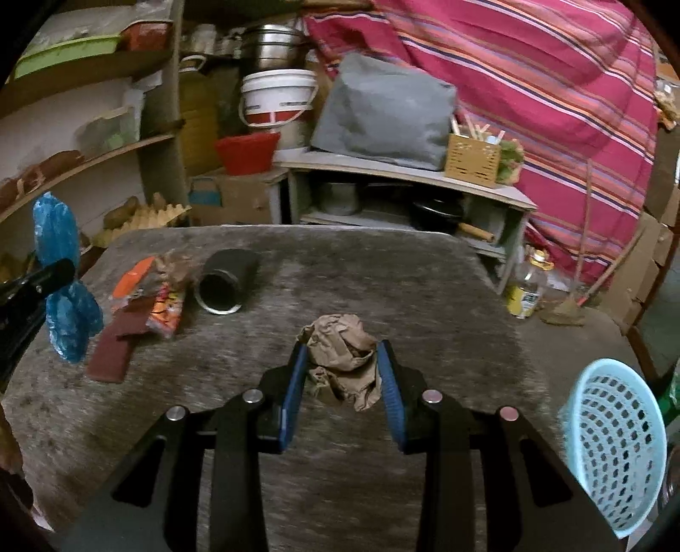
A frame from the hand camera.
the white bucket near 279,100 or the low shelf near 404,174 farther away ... The white bucket.
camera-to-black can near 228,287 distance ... 272 mm.
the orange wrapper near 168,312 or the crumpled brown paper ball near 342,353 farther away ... The orange wrapper.
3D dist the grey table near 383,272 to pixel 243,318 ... 192 mm.
